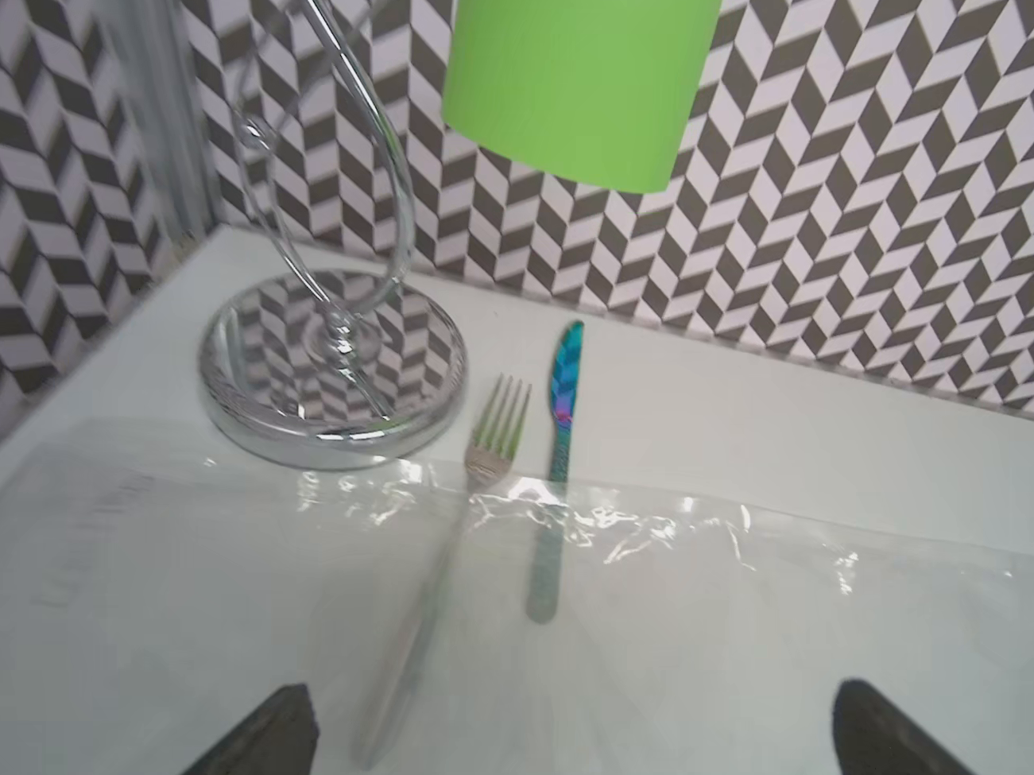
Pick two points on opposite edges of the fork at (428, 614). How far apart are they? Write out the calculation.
Physical span ≈ 22.6 cm
Endpoints: (370, 768), (517, 381)
Apparent span = √((517 - 370)² + (768 - 381)²) = 414 px
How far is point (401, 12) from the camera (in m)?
0.337
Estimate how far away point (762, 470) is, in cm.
37.3
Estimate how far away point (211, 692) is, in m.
0.209
